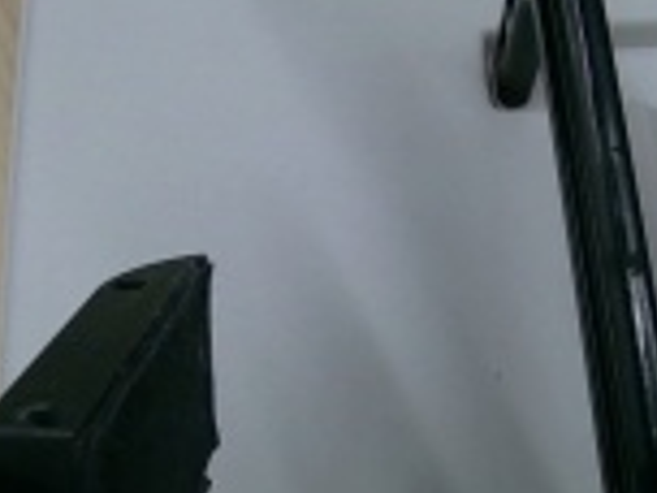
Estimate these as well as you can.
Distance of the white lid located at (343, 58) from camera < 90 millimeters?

no

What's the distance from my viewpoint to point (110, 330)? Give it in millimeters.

85 millimeters

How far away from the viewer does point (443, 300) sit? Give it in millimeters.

153 millimeters

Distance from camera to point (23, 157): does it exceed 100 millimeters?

yes

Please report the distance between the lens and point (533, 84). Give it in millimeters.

160 millimeters

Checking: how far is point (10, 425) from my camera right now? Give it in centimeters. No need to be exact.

7 centimeters

